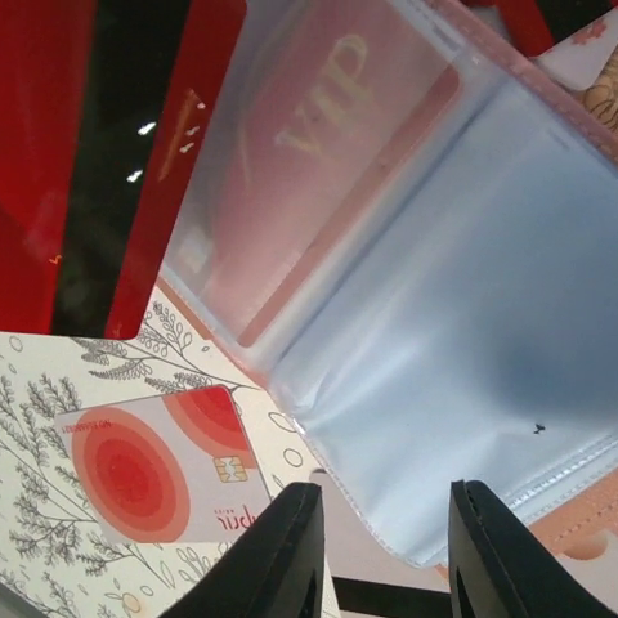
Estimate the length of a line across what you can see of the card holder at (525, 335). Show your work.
True size ≈ 10.0 cm
Edges: (313, 450), (599, 126)
Size in the image = √((599 − 313)² + (450 − 126)²) = 432 px
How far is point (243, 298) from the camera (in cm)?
13.8
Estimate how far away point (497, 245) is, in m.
0.110
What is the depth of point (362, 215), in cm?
11.9
